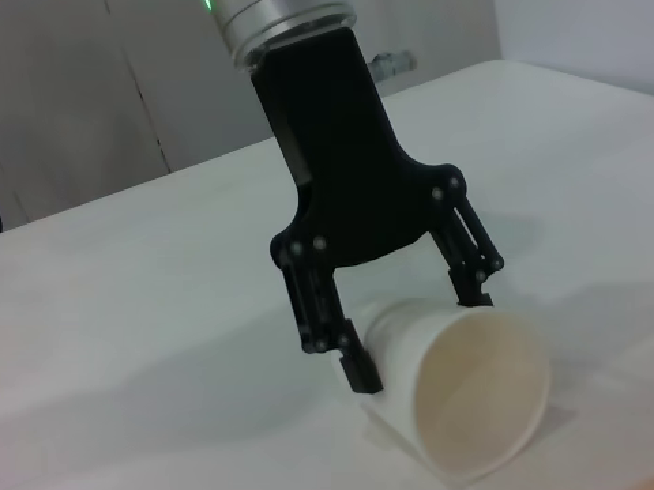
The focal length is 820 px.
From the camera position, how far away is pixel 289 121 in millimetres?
325

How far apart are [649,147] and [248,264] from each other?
0.304 metres

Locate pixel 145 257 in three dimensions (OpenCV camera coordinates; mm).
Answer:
(-139, 10, 635)

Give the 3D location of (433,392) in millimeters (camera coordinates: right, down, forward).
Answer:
(45, 63, 346)

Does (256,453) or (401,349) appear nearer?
(401,349)

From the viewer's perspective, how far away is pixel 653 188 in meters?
0.554

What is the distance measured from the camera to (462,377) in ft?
1.156

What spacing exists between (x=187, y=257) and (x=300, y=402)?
22.1 centimetres

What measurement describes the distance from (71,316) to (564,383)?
1.118ft

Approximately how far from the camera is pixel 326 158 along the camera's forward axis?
1.078ft

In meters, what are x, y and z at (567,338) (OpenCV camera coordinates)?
(0.126, 0.049, 0.430)

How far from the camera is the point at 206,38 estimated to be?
2.158 metres

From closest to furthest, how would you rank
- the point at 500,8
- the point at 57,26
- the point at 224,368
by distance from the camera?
the point at 224,368
the point at 500,8
the point at 57,26

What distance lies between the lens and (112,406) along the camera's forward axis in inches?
18.33

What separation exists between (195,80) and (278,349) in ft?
5.980

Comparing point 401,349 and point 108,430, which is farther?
point 108,430

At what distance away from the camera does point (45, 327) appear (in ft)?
1.868

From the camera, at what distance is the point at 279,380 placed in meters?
0.452

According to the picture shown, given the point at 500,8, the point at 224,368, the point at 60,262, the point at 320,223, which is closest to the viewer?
the point at 320,223

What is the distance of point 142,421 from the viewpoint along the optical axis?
17.61 inches

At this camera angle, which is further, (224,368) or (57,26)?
(57,26)

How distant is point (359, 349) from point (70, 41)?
1.950m

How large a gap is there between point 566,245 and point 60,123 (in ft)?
6.216
